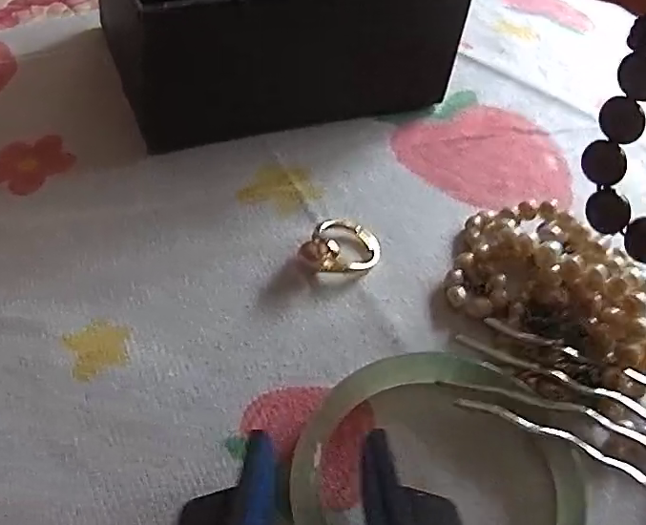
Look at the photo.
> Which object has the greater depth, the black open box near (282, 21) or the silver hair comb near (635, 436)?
Probably the black open box.
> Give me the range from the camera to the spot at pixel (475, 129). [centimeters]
The depth is 23.8 centimeters.
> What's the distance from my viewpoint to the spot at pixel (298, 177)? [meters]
Around 0.201 meters.
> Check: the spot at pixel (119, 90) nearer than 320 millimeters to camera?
Yes
